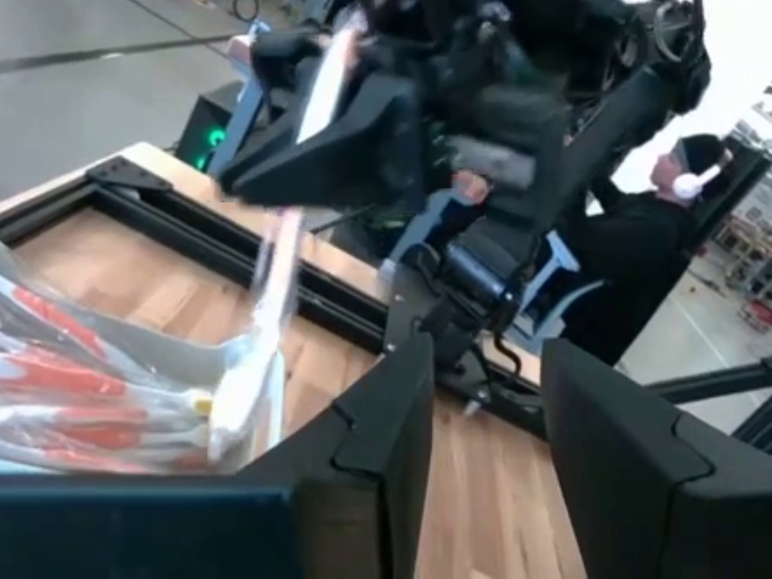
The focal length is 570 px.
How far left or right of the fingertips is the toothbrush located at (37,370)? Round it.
For the toothbrush located at (37,370): 20 centimeters to the left.
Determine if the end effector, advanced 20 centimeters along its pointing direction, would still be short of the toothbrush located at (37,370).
no
